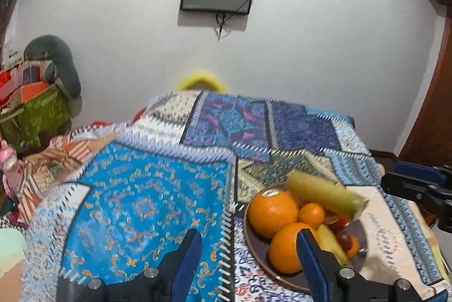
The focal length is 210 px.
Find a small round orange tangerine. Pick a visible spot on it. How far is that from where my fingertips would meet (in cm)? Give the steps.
Where the fingertips would meet: at (250, 233), depth ≈ 13.1 cm
Small round orange tangerine: at (311, 213), depth ≈ 24.8 cm
Ahead = object depth - fingertip depth = 24.8 - 13.1 = 11.7 cm
Right of the fingertips ≈ 7.7 cm
Down from the fingertips ≈ 0.6 cm
Total distance = sqrt(ahead^2 + right^2 + down^2) = sqrt(11.7^2 + 7.7^2 + 0.6^2) = 14.0 cm
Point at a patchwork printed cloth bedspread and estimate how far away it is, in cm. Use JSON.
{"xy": [191, 165], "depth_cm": 35.6}
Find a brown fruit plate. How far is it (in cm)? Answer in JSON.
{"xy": [258, 244], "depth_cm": 25.3}
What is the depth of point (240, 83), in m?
1.24
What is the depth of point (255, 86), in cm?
126.8
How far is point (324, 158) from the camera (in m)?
0.49
